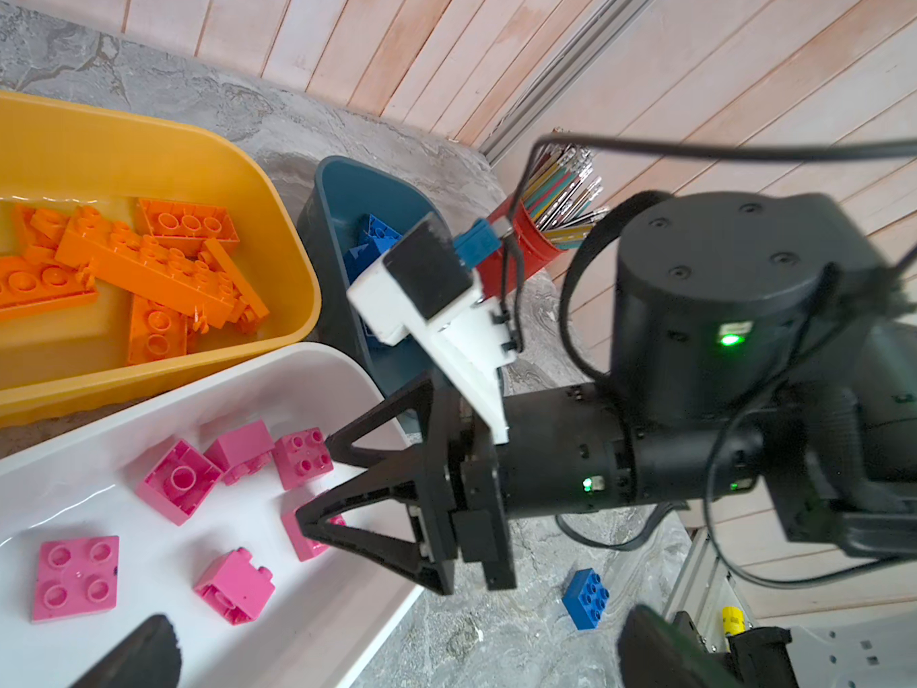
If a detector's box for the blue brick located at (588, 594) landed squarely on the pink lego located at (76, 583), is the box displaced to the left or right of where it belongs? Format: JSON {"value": "left"}
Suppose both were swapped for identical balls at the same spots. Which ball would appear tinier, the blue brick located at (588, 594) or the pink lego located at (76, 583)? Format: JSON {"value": "the blue brick"}
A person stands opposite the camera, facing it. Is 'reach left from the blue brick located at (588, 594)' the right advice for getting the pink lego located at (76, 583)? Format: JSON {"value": "no"}
